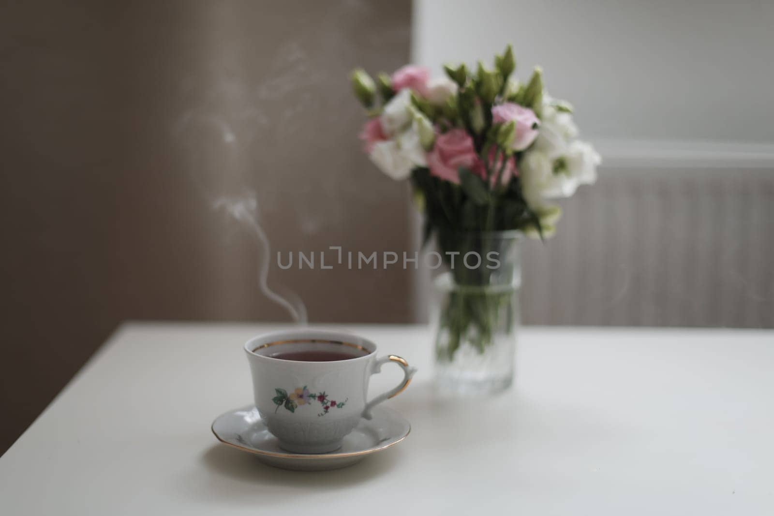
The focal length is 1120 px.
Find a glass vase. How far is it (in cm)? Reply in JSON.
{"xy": [478, 312], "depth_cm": 108.1}
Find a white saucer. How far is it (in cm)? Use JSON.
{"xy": [273, 455], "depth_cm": 83.5}
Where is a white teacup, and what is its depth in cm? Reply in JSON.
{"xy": [316, 385], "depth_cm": 85.8}
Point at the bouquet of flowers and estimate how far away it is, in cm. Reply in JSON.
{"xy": [474, 159], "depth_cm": 102.2}
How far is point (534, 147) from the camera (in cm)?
104.2
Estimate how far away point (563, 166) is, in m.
1.064
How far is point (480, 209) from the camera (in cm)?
105.4
